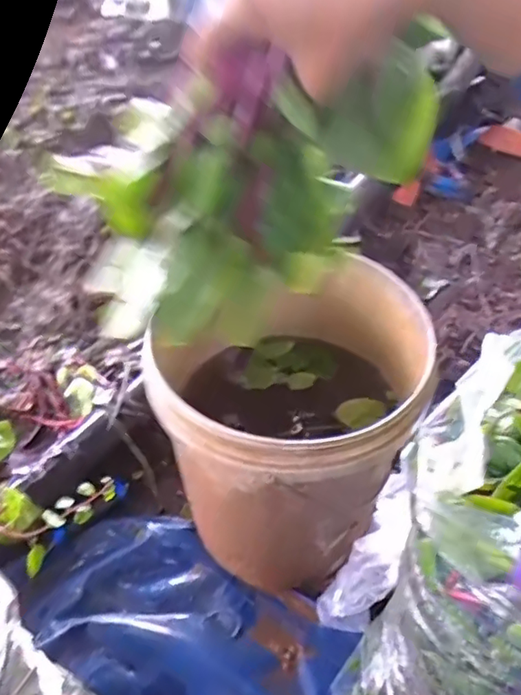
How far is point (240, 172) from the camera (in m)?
0.36
